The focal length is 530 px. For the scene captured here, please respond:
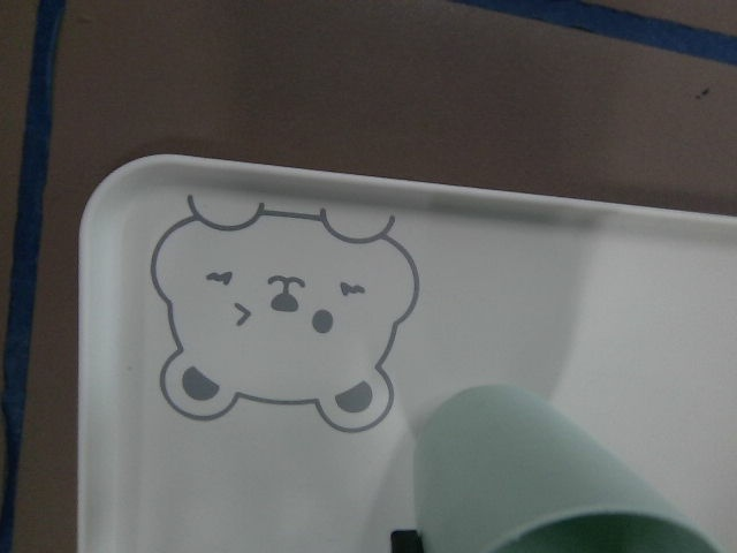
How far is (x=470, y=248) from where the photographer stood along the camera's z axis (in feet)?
0.683

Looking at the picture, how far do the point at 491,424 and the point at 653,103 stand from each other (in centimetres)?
13.5

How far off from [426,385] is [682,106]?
0.479 feet

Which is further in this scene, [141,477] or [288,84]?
[141,477]

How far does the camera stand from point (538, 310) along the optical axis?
0.701 ft

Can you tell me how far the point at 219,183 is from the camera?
199mm

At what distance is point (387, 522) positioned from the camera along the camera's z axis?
22.8cm

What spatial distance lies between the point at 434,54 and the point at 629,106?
7.6 cm

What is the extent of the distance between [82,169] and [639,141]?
0.211 m

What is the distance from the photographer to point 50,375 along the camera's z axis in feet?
0.694

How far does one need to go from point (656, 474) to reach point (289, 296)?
0.174 meters

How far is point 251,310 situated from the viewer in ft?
0.687

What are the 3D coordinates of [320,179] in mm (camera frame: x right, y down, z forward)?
(-18, -35, 197)

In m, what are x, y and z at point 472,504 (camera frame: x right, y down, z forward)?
(0.027, 0.060, 0.140)

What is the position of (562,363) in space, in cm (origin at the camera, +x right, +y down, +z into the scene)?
(7.9, 3.6, 21.8)

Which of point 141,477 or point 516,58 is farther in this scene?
point 141,477

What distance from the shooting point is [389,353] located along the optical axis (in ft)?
0.705

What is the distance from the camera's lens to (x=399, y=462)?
22.3 cm

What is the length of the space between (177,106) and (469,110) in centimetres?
10.8

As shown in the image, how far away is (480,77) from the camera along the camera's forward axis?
0.197 metres
